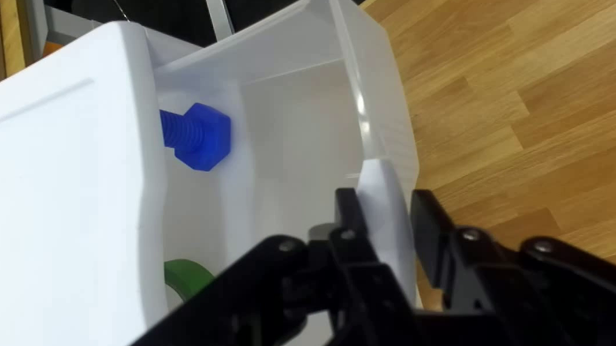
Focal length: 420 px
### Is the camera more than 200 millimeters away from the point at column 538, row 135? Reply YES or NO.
YES

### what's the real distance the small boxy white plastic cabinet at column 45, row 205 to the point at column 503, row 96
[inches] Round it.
15 inches

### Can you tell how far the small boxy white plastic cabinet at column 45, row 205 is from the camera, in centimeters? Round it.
26 centimeters

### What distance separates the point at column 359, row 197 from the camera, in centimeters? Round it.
17 centimeters

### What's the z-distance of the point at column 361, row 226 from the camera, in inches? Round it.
5 inches

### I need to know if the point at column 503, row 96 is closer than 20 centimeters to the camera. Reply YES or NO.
NO

